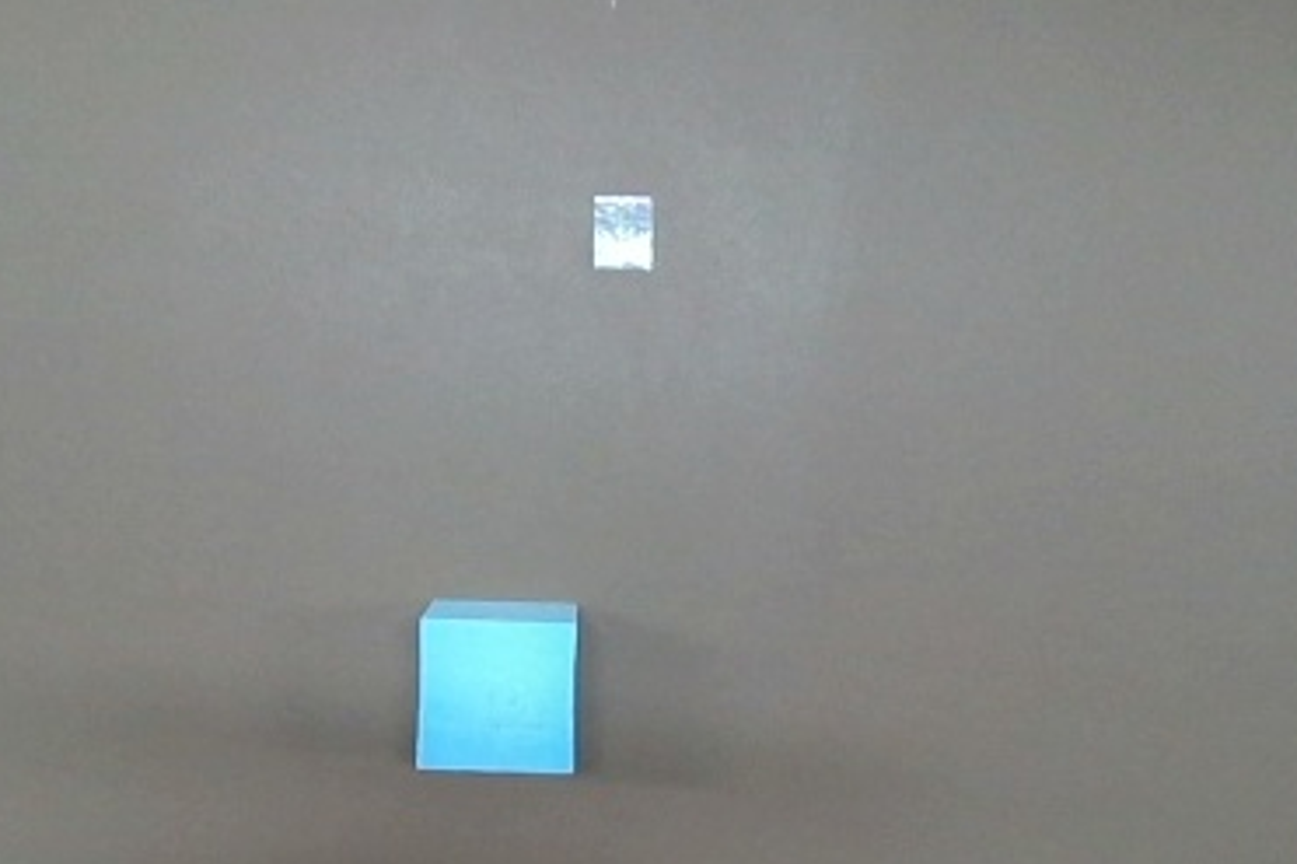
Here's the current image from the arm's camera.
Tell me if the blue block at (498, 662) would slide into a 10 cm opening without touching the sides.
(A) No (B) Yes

(B) Yes

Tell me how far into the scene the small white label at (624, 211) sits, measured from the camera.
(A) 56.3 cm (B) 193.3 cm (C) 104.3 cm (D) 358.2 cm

(A) 56.3 cm

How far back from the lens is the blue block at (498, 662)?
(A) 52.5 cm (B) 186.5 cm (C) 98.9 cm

(A) 52.5 cm

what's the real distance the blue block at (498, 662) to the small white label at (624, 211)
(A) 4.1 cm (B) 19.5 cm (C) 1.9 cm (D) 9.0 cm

(B) 19.5 cm

